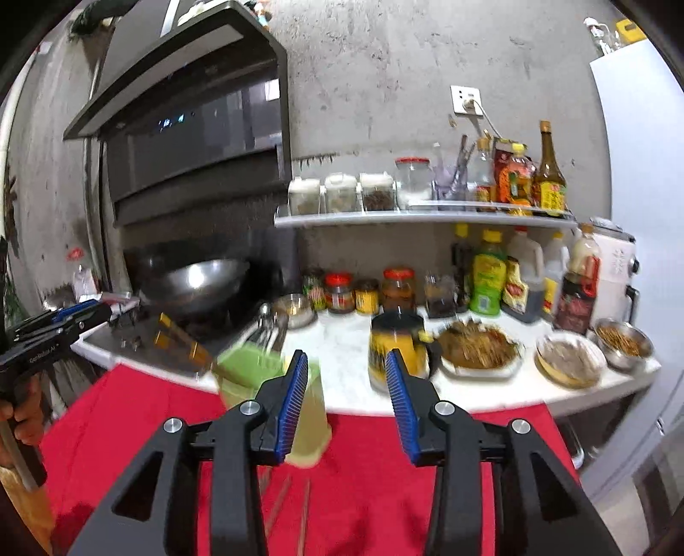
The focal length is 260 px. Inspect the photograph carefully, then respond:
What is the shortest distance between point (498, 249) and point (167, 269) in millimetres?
1164

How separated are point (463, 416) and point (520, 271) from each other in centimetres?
68.9

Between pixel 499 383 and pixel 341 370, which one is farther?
pixel 341 370

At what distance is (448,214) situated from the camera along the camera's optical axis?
54.3 cm

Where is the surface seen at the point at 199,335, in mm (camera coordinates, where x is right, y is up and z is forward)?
(-403, -118, 647)

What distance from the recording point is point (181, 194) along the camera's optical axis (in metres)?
0.740

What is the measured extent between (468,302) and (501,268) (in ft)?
0.449

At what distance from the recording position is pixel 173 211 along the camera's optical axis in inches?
30.54

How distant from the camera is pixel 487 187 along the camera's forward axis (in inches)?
21.10

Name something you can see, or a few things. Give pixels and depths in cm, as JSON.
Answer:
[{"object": "red cloth", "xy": [376, 471], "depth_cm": 29.1}, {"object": "green holder", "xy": [252, 372], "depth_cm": 36.5}]

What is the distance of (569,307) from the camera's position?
46.9 centimetres

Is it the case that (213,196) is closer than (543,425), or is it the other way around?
(543,425)

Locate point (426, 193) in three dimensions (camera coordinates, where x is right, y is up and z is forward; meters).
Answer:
(0.192, 0.232, 0.569)

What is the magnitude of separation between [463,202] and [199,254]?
85.5cm

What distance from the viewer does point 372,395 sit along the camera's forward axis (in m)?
0.441

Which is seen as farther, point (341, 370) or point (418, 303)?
point (418, 303)

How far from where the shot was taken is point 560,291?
1.700 ft

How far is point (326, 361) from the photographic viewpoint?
552mm
